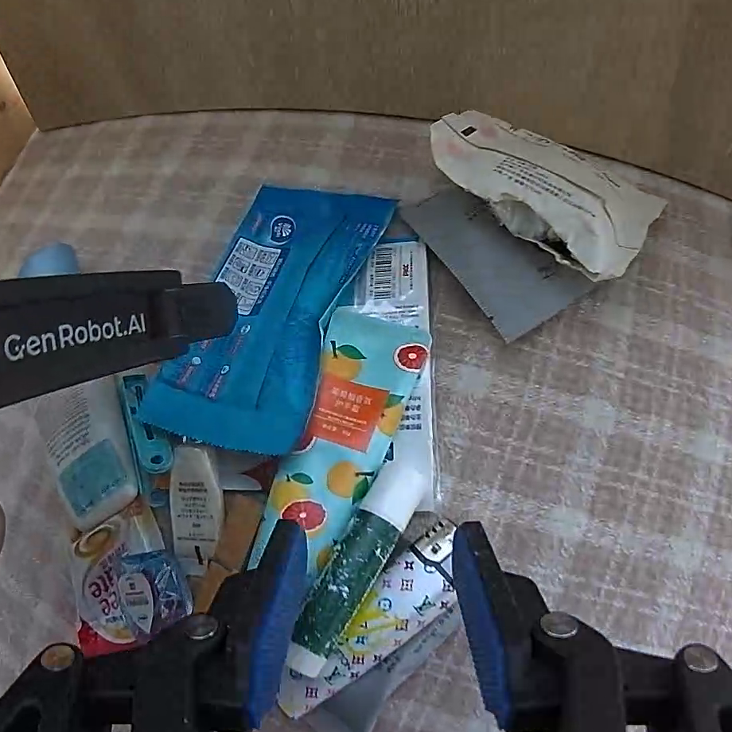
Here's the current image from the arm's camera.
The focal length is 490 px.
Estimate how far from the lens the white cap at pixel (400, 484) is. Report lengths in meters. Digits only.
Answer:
0.150
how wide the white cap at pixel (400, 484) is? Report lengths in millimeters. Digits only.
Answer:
16
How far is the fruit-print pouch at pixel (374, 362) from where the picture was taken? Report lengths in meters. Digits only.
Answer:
0.169
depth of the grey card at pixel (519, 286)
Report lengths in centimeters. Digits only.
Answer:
17.4
